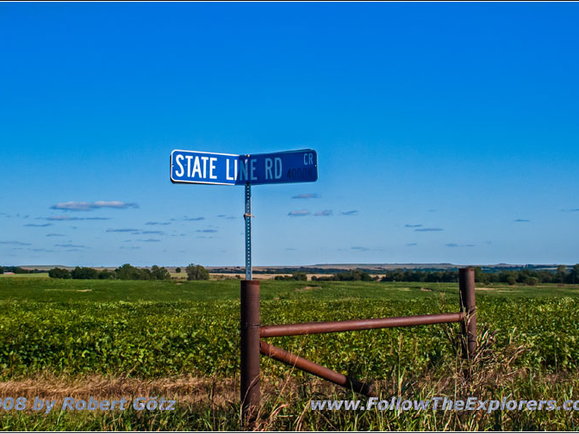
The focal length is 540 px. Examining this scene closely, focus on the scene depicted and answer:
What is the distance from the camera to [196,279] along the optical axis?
4182 cm

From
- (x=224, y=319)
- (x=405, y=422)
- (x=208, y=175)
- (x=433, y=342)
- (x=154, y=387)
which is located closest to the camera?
(x=405, y=422)

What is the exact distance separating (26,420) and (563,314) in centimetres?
1341

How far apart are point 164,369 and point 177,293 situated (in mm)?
25303

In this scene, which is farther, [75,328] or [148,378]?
[75,328]

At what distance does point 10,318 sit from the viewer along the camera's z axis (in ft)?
38.1

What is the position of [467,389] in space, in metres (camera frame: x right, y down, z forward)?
(1.31, 1.27, 4.03)

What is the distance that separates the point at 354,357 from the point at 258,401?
4633 mm

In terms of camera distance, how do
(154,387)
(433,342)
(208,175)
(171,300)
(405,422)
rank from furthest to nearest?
(171,300)
(433,342)
(154,387)
(208,175)
(405,422)

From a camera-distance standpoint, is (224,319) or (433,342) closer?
(433,342)

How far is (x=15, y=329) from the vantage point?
8.99m

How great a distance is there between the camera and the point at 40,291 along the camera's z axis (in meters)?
29.5

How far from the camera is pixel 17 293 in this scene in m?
27.8

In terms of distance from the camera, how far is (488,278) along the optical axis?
137ft

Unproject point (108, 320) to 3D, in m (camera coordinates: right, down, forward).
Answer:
(-3.63, 2.09, 10.88)

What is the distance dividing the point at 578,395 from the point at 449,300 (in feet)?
57.8

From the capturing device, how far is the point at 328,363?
780 cm

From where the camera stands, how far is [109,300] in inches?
1001

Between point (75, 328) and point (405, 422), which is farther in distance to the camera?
point (75, 328)

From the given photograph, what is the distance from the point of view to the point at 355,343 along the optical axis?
8631 mm

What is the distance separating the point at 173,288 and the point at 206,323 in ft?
85.2

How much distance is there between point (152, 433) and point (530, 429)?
101 inches

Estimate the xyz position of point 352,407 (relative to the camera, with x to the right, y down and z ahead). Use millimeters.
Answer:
(429, 1296, 3701)
